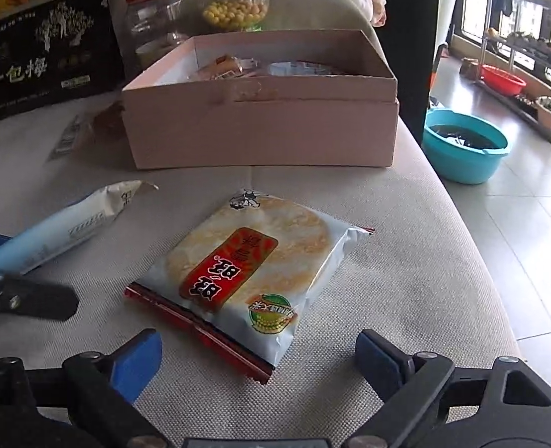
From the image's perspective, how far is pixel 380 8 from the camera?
572 millimetres

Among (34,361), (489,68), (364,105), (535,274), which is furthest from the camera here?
(489,68)

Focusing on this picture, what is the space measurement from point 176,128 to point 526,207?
1.36m

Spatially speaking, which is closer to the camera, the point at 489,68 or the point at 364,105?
the point at 364,105

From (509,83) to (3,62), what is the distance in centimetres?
265.0

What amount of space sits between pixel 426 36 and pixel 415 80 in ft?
0.48

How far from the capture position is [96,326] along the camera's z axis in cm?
16.9

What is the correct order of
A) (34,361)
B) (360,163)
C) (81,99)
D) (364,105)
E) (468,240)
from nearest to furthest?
1. (34,361)
2. (468,240)
3. (364,105)
4. (360,163)
5. (81,99)

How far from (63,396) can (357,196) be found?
207 mm

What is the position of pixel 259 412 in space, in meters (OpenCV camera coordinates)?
(-0.006, 0.073, 0.133)

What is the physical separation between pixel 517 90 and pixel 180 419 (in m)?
2.72

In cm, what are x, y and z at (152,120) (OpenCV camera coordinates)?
(-8.9, -7.6, 25.6)

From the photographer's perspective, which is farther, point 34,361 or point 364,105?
point 364,105

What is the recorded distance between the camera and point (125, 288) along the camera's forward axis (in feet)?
0.62

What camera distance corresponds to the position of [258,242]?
183 mm

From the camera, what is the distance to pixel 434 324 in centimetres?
16.3

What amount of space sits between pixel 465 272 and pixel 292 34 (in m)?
0.32

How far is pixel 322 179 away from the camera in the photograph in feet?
0.85

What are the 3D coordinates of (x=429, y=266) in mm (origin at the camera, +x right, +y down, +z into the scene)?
(84, 22, 192)

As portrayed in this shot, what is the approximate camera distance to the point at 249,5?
0.39 meters

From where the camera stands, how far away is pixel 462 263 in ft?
0.63

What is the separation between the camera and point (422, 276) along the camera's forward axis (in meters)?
0.19
